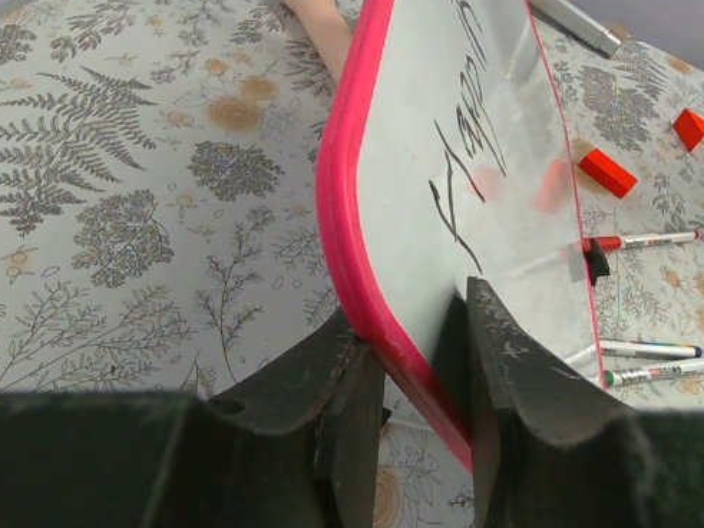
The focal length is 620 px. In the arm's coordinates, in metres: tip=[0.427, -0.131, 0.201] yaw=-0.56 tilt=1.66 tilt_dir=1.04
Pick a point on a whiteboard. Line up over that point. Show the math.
Whiteboard: at (443, 181)
Going straight down, the gripper lands at: (422, 293)
Error right in the image ≈ 0.000 m
Error up in the image ≈ 0.026 m
Image right, in the arm's axes = (cos(yaw), sin(yaw)) = (cos(-0.56), sin(-0.56)) = (0.847, -0.531)
Image up, in the arm's axes = (-sin(yaw), cos(yaw)) = (0.531, 0.847)
Move = error right × image right + error up × image up = 0.000 × (0.847, -0.531) + 0.026 × (0.531, 0.847) = (0.014, 0.022) m
Target = tip + move = (0.427, -0.131) + (0.014, 0.022) = (0.441, -0.109) m
Distance to move = √(0.014² + 0.022²) = 0.026 m
Already lined up (within 0.02 m)? 0.026 ≥ 0.02, so no
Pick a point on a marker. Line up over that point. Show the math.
Marker: at (620, 378)
Going straight down, the gripper lands at: (422, 293)
Error right in the image ≈ 0.196 m
Error up in the image ≈ 0.122 m, ignoring height (the point only appears below the landing spot because of the viewpoint)
Image right, in the arm's axes = (cos(yaw), sin(yaw)) = (cos(-0.56), sin(-0.56)) = (0.847, -0.531)
Image up, in the arm's axes = (-sin(yaw), cos(yaw)) = (0.531, 0.847)
Move = error right × image right + error up × image up = 0.196 × (0.847, -0.531) + 0.122 × (0.531, 0.847) = (0.231, -0.001) m
Target = tip + move = (0.427, -0.131) + (0.231, -0.001) = (0.658, -0.132) m
Distance to move = √(0.231² + (-0.001)²) = 0.231 m
Already lined up (within 0.02 m)? 0.231 ≥ 0.02, so no
